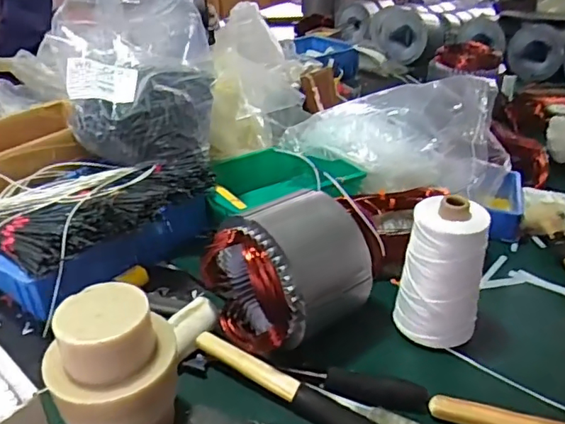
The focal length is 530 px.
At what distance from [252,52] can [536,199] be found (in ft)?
1.935

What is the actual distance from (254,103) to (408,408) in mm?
624

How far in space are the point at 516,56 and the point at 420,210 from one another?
4.544 feet

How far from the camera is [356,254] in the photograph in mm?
576

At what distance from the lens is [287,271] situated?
0.528 metres

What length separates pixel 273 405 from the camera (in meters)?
0.542

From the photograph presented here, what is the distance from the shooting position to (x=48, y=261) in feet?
2.018

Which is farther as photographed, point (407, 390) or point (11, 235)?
point (11, 235)

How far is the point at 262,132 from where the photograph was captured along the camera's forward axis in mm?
985

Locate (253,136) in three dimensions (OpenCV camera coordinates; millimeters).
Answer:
(-54, -140, 987)

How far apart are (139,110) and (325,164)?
0.322m

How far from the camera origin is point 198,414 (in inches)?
19.68

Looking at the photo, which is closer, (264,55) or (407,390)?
(407,390)

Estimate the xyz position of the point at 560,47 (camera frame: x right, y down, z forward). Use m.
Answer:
(0.827, -0.488, 1.578)

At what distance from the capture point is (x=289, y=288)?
0.530 meters

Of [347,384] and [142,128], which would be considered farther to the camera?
[142,128]

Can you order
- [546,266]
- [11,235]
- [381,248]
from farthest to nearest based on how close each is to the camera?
[546,266] > [11,235] > [381,248]

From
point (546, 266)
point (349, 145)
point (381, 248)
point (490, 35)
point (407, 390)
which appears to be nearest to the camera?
point (407, 390)

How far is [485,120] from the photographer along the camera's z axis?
79.0 cm

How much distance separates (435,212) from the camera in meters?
0.552

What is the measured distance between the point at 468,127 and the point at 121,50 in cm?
53.5

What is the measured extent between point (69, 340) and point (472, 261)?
15.82 inches

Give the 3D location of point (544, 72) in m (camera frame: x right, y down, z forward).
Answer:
(0.807, -0.429, 1.632)
